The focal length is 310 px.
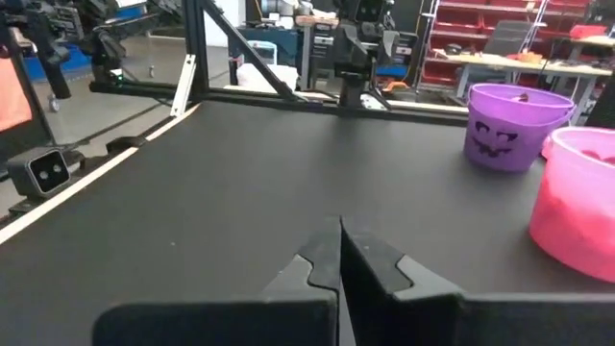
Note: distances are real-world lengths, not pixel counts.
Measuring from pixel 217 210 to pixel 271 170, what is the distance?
0.399 ft

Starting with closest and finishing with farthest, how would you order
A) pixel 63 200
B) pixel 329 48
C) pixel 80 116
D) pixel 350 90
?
pixel 63 200 → pixel 329 48 → pixel 350 90 → pixel 80 116

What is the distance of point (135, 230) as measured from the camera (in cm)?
31.8

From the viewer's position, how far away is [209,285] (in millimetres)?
263

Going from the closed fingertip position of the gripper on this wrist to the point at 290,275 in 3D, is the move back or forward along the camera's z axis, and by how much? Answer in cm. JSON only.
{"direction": "back", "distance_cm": 4.5}

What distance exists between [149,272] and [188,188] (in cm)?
14.2

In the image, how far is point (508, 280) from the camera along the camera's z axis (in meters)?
0.296

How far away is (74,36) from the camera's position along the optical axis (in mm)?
704

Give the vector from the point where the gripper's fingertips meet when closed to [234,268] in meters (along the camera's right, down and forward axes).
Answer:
(-0.078, 0.067, 0.173)

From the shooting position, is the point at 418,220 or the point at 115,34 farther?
the point at 115,34

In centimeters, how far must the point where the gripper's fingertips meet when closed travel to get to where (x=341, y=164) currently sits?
38.7

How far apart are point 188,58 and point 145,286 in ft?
1.914

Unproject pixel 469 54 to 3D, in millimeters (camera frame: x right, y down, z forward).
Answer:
(1852, -1384, 3565)

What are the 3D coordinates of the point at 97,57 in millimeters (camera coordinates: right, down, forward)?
(-508, -282, 741)

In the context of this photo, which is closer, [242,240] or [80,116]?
[242,240]

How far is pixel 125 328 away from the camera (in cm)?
3.4

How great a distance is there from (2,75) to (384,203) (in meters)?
2.824

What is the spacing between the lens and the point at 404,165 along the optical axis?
0.506 m

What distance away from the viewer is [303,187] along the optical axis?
420 mm

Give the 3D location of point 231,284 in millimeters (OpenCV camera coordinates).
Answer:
(-66, 95, 265)

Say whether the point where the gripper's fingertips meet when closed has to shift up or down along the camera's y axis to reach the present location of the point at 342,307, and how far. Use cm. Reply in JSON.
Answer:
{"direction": "down", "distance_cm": 9.1}

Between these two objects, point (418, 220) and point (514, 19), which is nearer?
point (418, 220)

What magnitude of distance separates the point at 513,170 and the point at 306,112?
42.8cm

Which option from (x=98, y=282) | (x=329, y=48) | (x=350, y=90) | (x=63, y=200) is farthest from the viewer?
(x=350, y=90)

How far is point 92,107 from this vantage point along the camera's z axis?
3220 millimetres

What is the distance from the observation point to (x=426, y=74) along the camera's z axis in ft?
13.111

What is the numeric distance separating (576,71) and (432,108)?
3.301 m
